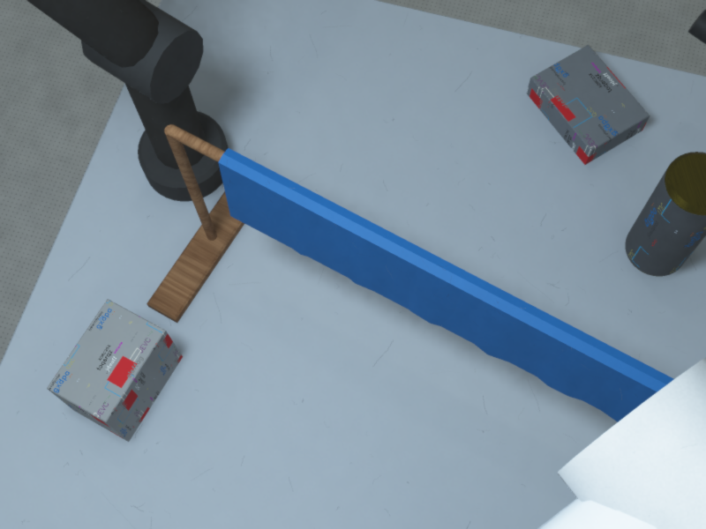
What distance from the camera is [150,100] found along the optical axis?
2.448ft

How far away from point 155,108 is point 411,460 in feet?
1.14

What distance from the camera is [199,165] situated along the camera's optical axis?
0.85m

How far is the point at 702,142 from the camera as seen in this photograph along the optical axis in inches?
35.00

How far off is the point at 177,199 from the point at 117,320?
154mm

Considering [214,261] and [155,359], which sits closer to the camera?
[155,359]

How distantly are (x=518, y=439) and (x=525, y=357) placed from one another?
0.15 meters

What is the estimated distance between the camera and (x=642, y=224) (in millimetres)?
792

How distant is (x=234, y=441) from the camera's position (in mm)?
796

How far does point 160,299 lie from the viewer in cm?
83.1

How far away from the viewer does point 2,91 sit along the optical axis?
1914 millimetres

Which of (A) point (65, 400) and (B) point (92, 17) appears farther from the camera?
(A) point (65, 400)

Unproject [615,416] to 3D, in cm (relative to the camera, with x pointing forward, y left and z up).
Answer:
(66.7, -18.0, -10.4)

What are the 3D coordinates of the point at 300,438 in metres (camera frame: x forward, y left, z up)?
(0.796, 0.043, -0.142)

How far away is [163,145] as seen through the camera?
2.664 ft

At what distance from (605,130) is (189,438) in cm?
44.9

